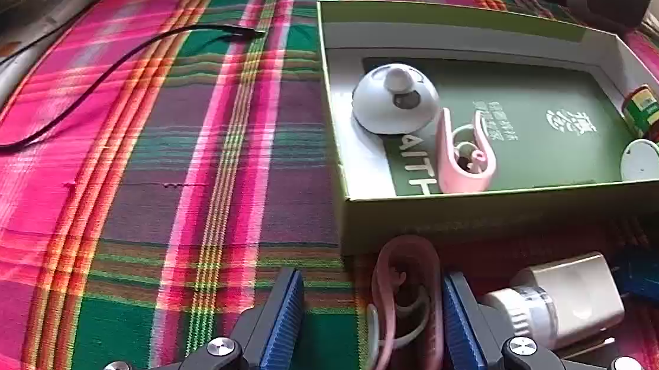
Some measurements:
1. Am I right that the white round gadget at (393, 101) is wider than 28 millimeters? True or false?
True
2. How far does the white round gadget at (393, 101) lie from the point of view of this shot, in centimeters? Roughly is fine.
17 centimeters
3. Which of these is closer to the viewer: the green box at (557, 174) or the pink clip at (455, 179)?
The pink clip
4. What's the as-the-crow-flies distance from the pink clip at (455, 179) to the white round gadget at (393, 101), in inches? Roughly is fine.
2 inches
